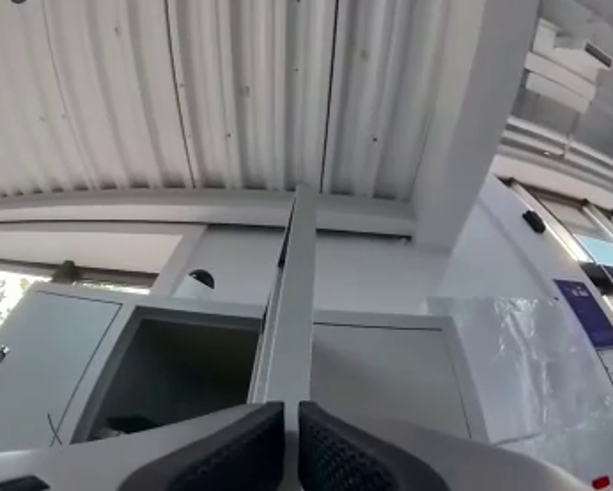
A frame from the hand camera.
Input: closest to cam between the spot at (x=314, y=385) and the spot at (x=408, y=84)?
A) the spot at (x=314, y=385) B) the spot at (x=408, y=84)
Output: A)
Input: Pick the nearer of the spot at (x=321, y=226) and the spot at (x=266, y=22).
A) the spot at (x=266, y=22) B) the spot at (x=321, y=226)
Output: A)
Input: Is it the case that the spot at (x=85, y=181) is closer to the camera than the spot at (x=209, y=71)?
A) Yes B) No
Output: B)
